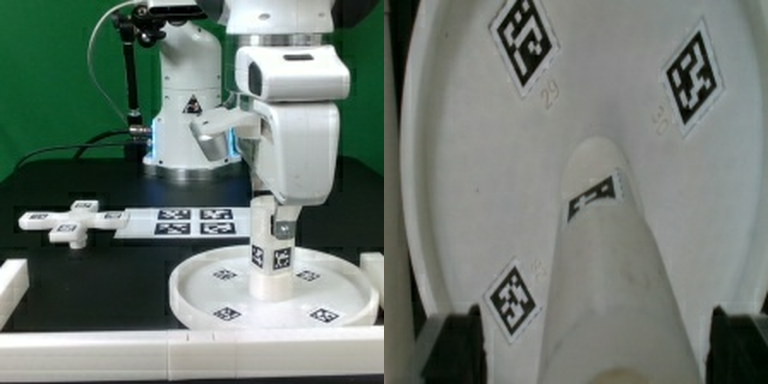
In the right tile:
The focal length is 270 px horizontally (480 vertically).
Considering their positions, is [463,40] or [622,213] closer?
[622,213]

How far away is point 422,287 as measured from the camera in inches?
6.18

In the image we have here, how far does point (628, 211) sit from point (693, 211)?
8.5 cm

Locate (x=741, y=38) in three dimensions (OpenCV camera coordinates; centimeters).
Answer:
(8.5, -4.4, 14.2)

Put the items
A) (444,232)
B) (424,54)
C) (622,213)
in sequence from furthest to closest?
(444,232) > (424,54) > (622,213)

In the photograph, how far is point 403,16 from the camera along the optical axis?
0.461ft

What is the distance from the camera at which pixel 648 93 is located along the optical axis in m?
0.149

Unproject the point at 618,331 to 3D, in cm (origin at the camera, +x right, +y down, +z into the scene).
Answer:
(0.9, 1.9, 6.3)

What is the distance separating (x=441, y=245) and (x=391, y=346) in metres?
0.043

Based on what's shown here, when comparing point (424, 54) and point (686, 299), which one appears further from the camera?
point (686, 299)

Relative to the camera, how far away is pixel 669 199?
0.160 meters

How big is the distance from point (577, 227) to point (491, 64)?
82 mm

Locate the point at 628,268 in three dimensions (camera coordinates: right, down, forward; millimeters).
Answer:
(13, 12, 72)

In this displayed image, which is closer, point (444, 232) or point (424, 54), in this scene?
point (424, 54)

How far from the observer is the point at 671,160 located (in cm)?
15.5

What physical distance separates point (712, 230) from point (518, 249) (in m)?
0.117

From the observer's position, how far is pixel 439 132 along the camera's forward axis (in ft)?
0.486

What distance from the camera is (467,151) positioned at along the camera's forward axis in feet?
0.497

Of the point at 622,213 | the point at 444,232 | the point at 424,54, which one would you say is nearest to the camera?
the point at 622,213

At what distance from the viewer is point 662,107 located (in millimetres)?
150

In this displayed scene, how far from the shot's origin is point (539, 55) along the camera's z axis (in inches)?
5.65

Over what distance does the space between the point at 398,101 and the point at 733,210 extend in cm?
19.1

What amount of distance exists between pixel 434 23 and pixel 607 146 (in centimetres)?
9.4
